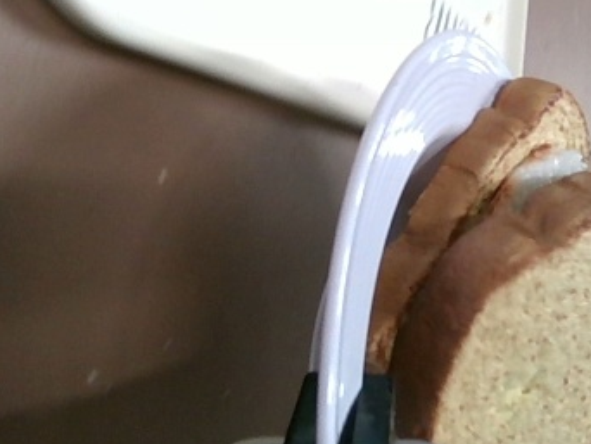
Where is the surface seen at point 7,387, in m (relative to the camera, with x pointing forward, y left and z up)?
(0.166, 0.065, -0.038)

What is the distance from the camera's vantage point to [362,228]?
0.452 ft

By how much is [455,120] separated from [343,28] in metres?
0.09

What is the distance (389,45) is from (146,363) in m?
0.18

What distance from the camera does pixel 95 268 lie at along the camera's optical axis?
18.3cm

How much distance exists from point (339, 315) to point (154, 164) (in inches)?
3.47

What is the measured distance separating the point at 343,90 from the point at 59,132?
133mm

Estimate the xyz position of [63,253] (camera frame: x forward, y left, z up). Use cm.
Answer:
(17.4, 5.6, -0.7)

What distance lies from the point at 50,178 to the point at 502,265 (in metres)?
0.11

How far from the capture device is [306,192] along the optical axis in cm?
26.3

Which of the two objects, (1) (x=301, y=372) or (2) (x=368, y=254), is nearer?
(2) (x=368, y=254)

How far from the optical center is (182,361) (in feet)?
0.70

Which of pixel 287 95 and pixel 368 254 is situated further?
pixel 287 95

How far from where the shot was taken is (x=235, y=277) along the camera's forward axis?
0.757 ft

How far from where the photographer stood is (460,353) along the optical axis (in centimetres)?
15.3

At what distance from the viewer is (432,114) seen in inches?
7.05

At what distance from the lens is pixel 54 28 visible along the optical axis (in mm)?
166

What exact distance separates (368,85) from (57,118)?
155mm

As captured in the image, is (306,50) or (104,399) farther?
(306,50)

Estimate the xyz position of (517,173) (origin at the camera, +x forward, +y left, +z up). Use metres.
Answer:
(0.199, -0.068, 0.015)

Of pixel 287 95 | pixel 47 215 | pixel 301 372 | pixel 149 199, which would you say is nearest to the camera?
pixel 47 215

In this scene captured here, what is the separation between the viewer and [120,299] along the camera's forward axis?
19.1 centimetres

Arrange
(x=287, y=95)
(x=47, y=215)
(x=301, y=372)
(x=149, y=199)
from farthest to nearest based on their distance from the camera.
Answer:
(x=301, y=372), (x=287, y=95), (x=149, y=199), (x=47, y=215)
